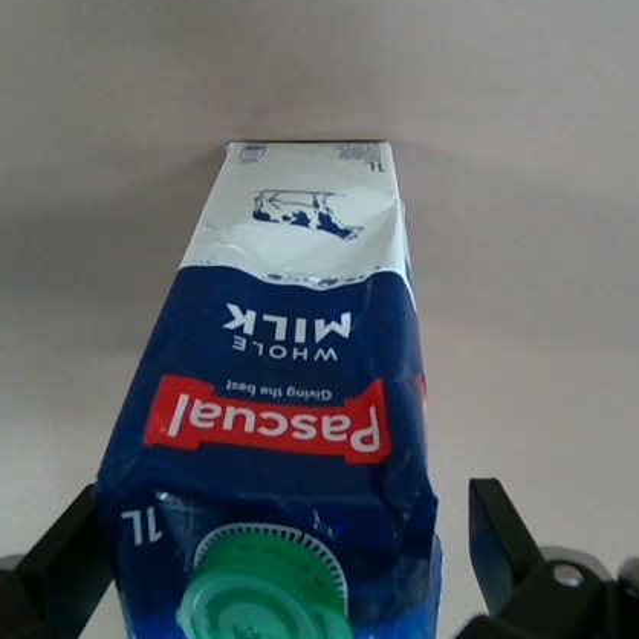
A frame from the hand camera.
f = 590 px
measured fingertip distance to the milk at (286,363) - 41 mm
